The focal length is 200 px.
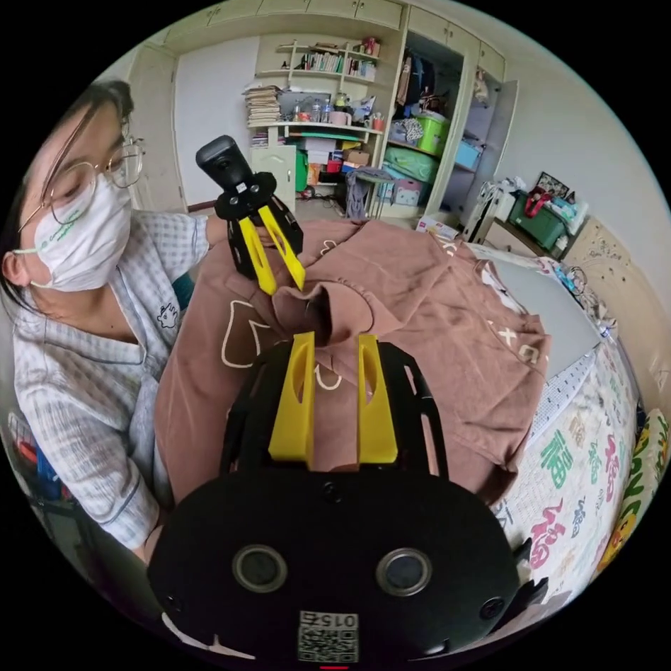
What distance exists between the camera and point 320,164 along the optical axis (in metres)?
1.688

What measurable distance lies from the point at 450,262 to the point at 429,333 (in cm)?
27.6

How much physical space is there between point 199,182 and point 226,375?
110.37 inches

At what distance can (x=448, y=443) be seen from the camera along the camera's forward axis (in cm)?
18.4

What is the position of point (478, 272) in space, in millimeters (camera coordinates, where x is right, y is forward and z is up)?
(374, 436, 166)

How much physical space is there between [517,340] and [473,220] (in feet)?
6.402

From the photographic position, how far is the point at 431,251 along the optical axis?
43.3cm

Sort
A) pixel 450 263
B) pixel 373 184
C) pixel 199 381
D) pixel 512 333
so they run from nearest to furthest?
pixel 199 381 → pixel 512 333 → pixel 450 263 → pixel 373 184

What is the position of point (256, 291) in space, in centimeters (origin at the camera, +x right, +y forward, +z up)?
(-11.1, 26.7, 6.1)

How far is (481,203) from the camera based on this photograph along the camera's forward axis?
4.407 feet

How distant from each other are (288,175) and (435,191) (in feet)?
4.994

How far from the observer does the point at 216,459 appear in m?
0.154

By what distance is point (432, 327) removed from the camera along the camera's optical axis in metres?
0.278

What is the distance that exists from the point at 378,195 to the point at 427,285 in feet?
6.600

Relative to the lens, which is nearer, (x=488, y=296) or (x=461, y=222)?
(x=488, y=296)

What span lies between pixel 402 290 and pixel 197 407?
1.089 feet

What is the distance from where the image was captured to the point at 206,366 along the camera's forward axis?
8.03 inches

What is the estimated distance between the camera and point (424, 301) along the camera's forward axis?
0.315 m

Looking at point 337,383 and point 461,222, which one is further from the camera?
point 461,222

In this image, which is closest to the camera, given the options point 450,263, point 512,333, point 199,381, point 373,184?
point 199,381

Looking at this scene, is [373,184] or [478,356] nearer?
[478,356]

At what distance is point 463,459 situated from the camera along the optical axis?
177 mm

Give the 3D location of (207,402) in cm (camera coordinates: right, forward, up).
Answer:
(-13.8, 18.2, -7.1)
